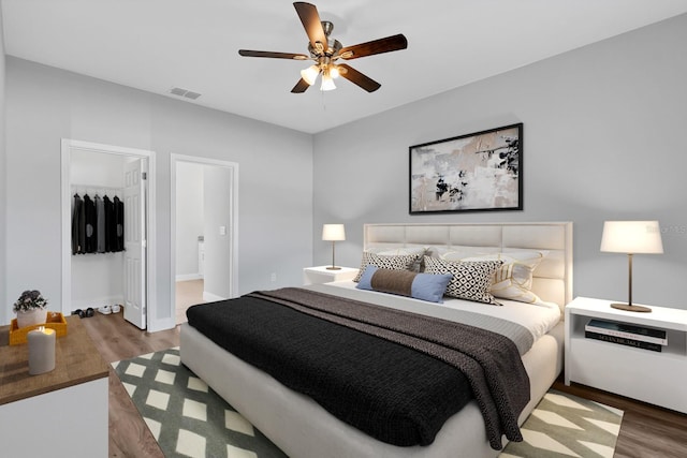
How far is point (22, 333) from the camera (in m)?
1.607
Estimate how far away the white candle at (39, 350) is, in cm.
122.9
